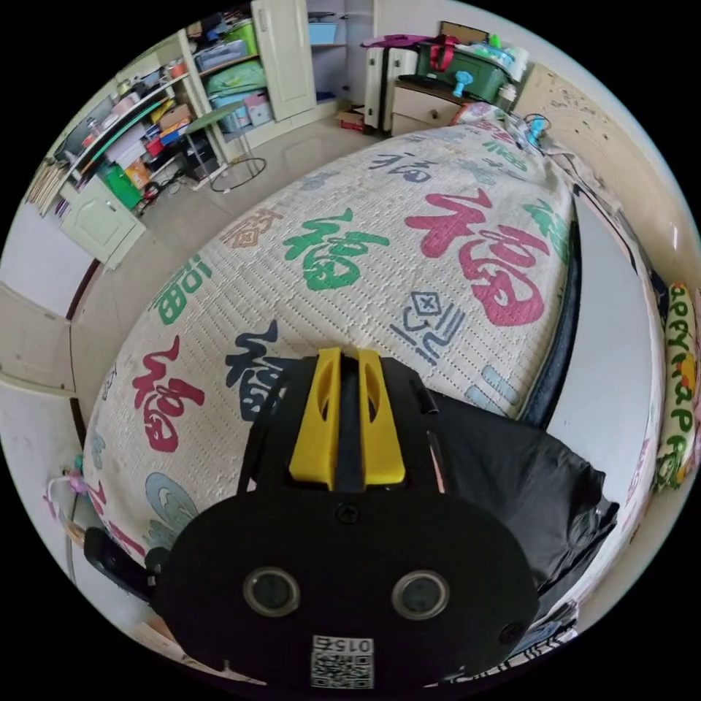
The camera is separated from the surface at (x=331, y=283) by 232 mm.
